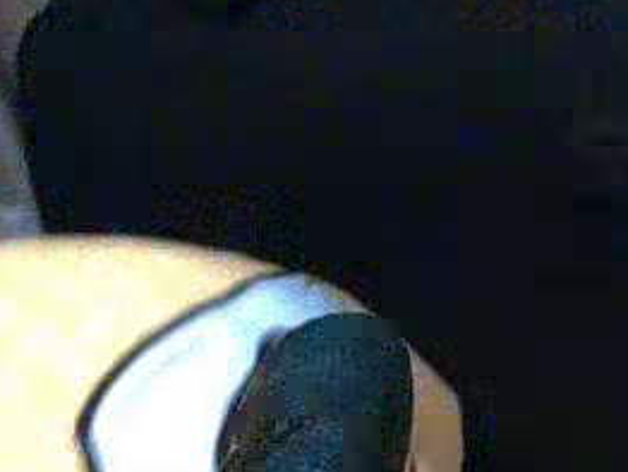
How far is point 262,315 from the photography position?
41.6 cm

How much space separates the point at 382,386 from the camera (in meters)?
0.088

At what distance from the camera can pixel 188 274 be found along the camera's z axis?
43.7 centimetres

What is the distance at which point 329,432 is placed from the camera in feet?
0.255

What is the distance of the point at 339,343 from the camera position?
0.095m
